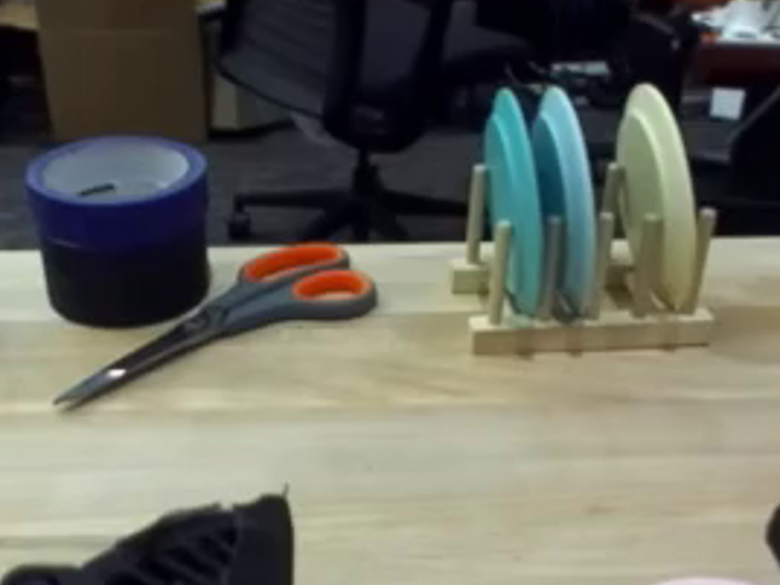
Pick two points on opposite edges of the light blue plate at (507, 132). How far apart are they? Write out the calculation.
Physical size ≈ 10.6 cm
Edge pixels: (510, 91), (517, 309)
Size in the image = √((517 − 510)² + (309 − 91)²) = 218 px
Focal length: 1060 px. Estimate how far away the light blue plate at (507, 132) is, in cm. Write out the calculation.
Distance = focal length × physical size ÷ size in the image = 1060 × 10.6 ÷ 218 = 51.5 cm
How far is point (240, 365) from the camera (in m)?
0.55
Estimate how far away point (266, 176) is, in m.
2.87
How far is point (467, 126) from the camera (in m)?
3.04
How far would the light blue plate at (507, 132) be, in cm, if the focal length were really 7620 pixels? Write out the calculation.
Distance = focal length × physical size ÷ size in the image = 7620 × 10.6 ÷ 218 = 370.5 cm
